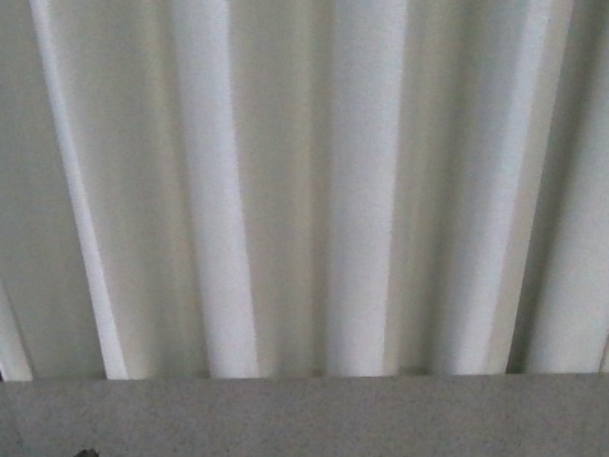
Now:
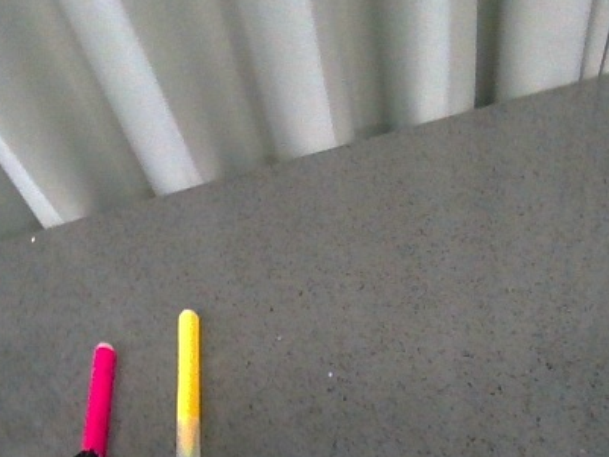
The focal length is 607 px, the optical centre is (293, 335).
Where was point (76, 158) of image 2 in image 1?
[156, 329]
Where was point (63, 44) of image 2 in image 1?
[180, 240]
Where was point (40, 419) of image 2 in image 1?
out of view
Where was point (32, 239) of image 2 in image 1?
[96, 385]
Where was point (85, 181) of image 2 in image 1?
[157, 349]
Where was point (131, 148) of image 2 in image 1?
[205, 332]
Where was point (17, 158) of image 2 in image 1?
[111, 316]
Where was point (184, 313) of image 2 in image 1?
out of view
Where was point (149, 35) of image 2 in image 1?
[254, 251]
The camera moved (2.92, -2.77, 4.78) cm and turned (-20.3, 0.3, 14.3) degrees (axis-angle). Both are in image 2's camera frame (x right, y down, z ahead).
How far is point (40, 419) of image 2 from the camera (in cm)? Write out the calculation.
Same point in image 1: out of view, so can't triangulate
Estimated depth: about 43.7 cm
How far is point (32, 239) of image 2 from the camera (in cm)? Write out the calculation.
Same point in image 1: (96, 385)
Lens distortion: small
Corrected for the turn = (96, 385) rotated by (20.3, -0.3, -14.3) degrees = (80, 218)
Disparity in x = 80 - 32 = 48 px
Pixels from centre = 80 - 293 = -213 px
Depth = (focal length * move right - pixels from centre * move ahead) / disparity = (607 * 2.92 - (-213) * 4.78) / 48 = (1772.44 - (-1018.14)) / 48 = 2790.58 / 48 = 58.1 cm
